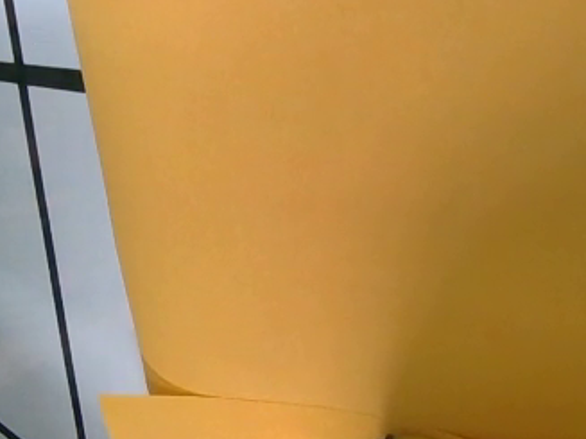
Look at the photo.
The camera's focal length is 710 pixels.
What distance separates point (x=373, y=221) from the camera? Reply in plain English.
I'd estimate 0.086 m.
What distance separates point (x=368, y=47) from the camera? Reply in plain English.
I'd estimate 0.080 m.
What distance separates point (x=563, y=237) from the camera? Reply in plain English.
I'd estimate 0.068 m.
What distance separates point (x=513, y=38) from the camera? Reply in plain English.
I'd estimate 0.067 m.
What distance separates point (x=260, y=60) from the camera? Reply in plain English.
I'd estimate 0.093 m.
